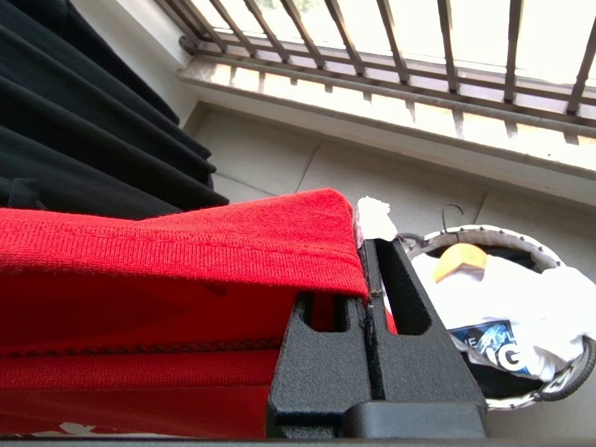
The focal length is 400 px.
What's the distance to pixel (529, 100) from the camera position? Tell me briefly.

I'd estimate 0.90 metres.

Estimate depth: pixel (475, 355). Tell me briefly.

It's roughly 0.75 metres from the lens.

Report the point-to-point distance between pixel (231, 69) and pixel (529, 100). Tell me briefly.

~0.98 metres

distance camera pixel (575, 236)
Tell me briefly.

I'd say 1.02 metres.

